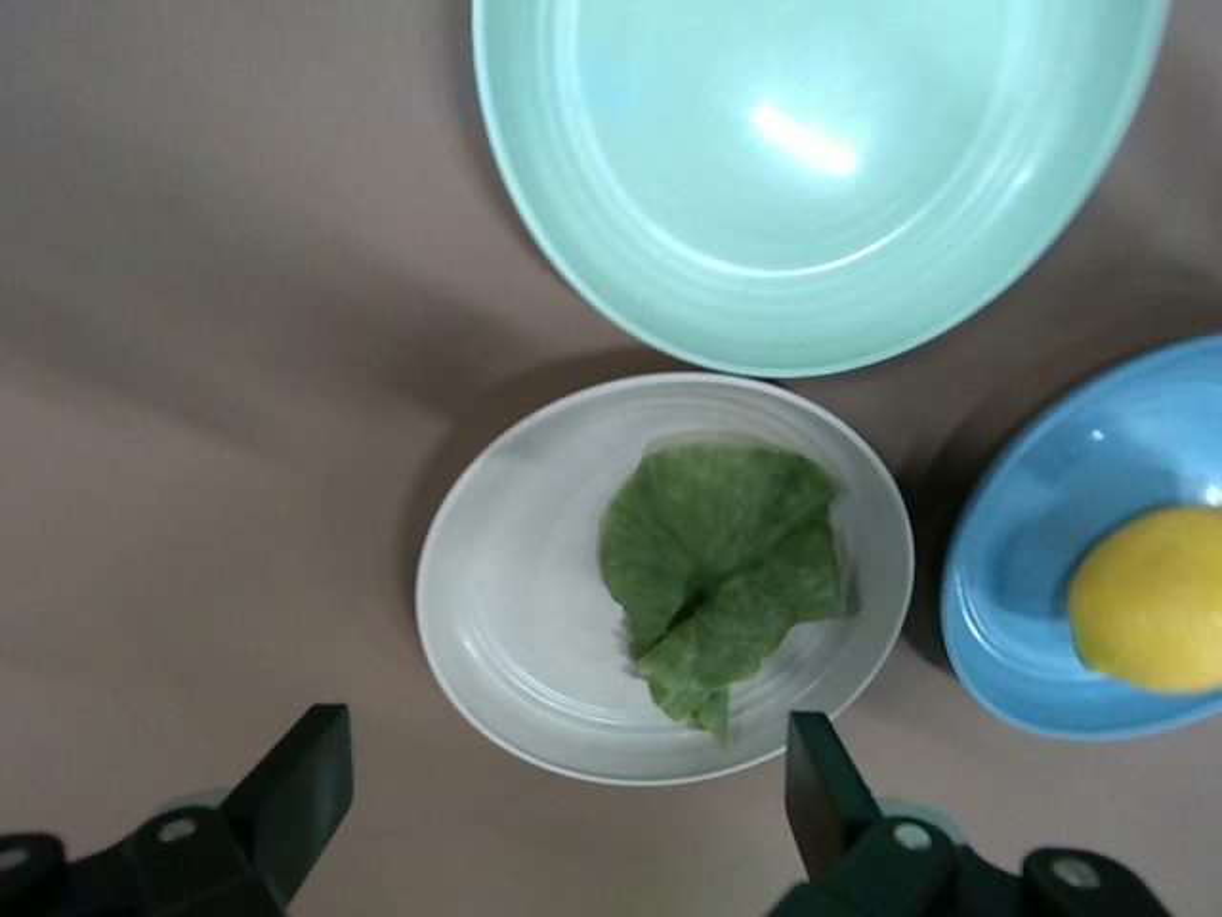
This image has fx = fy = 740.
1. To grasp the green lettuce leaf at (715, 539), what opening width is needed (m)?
0.113
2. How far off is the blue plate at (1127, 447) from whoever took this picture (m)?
0.301
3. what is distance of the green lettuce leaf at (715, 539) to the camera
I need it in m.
0.290
